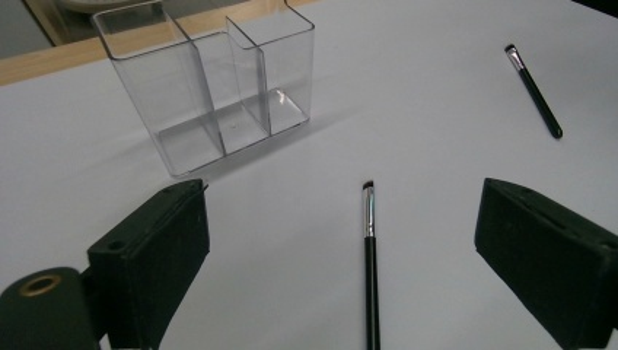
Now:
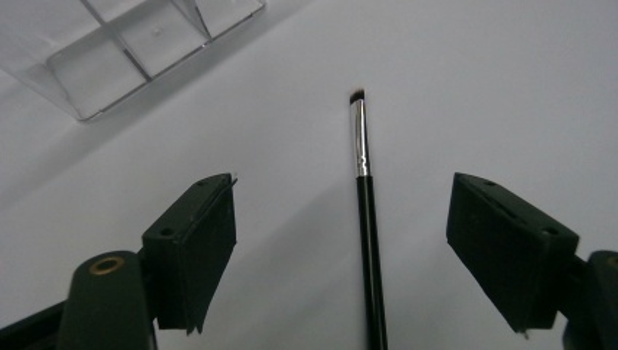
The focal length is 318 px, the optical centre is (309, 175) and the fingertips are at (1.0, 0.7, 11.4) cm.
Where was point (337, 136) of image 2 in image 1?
[353, 209]
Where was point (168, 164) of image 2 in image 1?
[230, 213]
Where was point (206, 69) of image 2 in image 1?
[263, 154]
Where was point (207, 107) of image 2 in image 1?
[262, 179]
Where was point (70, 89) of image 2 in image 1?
[170, 154]
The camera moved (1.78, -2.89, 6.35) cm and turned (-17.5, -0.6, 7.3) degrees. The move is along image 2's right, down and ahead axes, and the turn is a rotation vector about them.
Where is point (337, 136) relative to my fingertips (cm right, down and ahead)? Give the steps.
Match in image 1: (353, 209)
Lens distortion: small
With the camera's turn undone = (353, 209) rotated by (17.5, 0.6, -7.3) degrees = (355, 105)
Disparity in y = 105 - 136 = -31 px
Pixels from centre = 105 - 175 = -70 px
Depth = (focal length * move down - pixels from centre * move ahead) / disparity = (318 * (-2.89) - (-70) * 6.35) / (-31) = (-919.02 - (-444.5)) / (-31) = -474.52 / (-31) = 15.3 cm
Right of the camera = (x - centre x) * depth / focal length = (337 - 309) * 15.3 / 318 = 1.3 cm
Down from the camera = (y - centre y) * depth / focal length = (136 - 175) * 15.3 / 318 = -1.9 cm
From the fingertips = (right, down, depth) - fingertips = (1.3, -1.9, 15.3) - (1.0, 0.7, 11.4) = (0.3, -2.6, 3.9) cm
If I closed now, would that point be between the fingertips? no
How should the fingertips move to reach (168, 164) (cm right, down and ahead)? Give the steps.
Match in image 1: (230, 213)
Lens distortion: small
With the camera's turn undone = (230, 213) rotated by (17.5, 0.6, -7.3) degrees = (232, 125)
Disparity in x = 232 - 168 = 64 px
Pixels from centre = 232 - 309 = -77 px
Depth = (focal length * move right - pixels from centre * move ahead) / disparity = (318 * 1.78 - (-77) * 6.35) / 64 = (566.04 - (-488.95)) / 64 = 1054.99 / 64 = 16.5 cm
Right of the camera = (x - centre x) * depth / focal length = (168 - 309) * 16.5 / 318 = -7.3 cm
Down from the camera = (y - centre y) * depth / focal length = (164 - 175) * 16.5 / 318 = -0.6 cm
From the fingertips = (right, down, depth) - fingertips = (-7.3, -0.6, 16.5) - (1.0, 0.7, 11.4) = (-8.3, -1.3, 5.1) cm
If I closed now, would that point be between the fingertips? no
